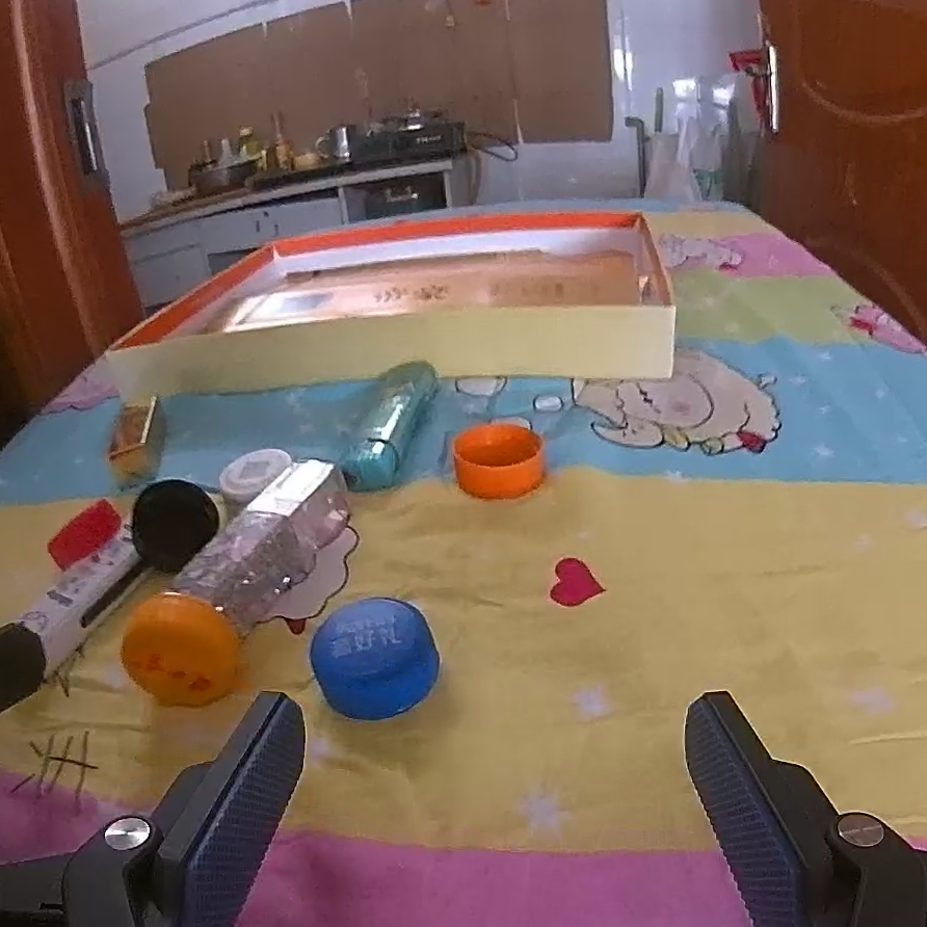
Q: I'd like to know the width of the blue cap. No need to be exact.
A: 3 cm
